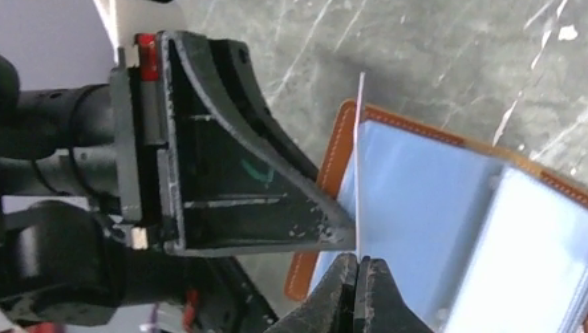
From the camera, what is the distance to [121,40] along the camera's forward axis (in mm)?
272

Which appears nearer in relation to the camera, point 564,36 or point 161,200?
point 564,36

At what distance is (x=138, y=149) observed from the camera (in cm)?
26.9

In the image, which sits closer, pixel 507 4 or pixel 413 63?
pixel 507 4

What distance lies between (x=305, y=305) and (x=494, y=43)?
20.6cm

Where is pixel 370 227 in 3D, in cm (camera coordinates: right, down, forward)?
(3.8, 3.0, 27.8)

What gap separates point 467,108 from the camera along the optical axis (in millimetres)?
281

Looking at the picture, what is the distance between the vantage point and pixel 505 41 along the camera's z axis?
10.42 inches

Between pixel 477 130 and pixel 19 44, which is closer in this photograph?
pixel 477 130

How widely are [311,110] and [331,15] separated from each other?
6.3 cm

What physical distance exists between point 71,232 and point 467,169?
308 mm

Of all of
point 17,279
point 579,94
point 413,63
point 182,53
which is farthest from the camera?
point 17,279

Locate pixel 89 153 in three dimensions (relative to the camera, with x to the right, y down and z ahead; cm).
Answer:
(-9.4, -0.6, 29.0)

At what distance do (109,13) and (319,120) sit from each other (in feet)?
0.496

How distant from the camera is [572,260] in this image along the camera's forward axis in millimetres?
218

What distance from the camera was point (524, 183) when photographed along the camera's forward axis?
24.5 cm

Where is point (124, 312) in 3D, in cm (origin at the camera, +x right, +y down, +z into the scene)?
(-18.0, 15.9, 65.1)

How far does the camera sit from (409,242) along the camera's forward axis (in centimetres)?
26.6

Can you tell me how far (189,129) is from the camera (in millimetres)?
269

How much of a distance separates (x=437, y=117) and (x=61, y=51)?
50.3cm

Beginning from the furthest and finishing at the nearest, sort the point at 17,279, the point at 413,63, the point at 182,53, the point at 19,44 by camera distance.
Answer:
the point at 19,44
the point at 17,279
the point at 413,63
the point at 182,53

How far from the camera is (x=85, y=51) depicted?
685mm

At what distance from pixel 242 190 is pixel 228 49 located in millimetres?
74
